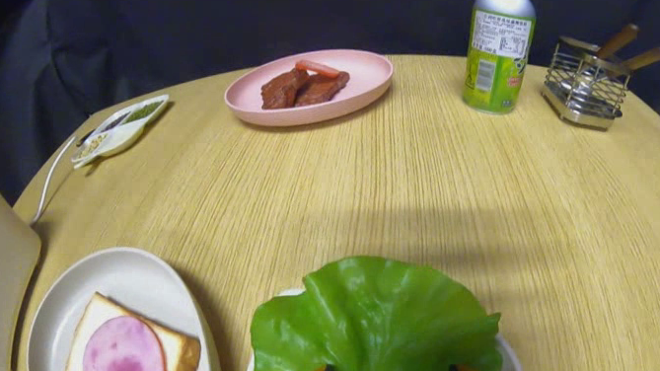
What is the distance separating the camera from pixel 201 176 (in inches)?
12.10

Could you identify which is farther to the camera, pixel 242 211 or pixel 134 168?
pixel 134 168

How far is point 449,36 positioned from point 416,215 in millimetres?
462

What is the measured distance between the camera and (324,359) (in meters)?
0.13

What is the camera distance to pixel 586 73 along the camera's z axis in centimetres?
25.6

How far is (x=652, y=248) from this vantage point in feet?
0.52

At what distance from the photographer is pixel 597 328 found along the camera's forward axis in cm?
12.8

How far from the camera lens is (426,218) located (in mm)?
219

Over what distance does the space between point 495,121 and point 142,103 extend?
0.56 metres

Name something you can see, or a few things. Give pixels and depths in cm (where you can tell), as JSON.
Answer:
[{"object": "white tray", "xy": [511, 360], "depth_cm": 11.6}, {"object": "wire rack", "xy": [584, 87]}, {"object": "bottle", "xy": [499, 42], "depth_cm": 25.0}, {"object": "leafy greens", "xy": [375, 338], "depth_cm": 12.8}, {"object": "pink plate", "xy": [355, 77], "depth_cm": 41.5}, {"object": "round table", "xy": [543, 250], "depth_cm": 18.1}]

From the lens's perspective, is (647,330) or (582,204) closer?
(647,330)

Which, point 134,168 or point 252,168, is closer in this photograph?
point 252,168

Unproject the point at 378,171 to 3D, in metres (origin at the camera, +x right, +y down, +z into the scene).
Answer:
(0.039, -0.014, 0.264)

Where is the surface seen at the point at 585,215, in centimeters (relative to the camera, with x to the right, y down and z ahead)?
(19.7, 1.8, 19.5)

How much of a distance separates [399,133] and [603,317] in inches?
9.76

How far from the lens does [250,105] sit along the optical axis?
39.9 cm

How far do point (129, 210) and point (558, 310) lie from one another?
384mm

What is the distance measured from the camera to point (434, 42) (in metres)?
0.52
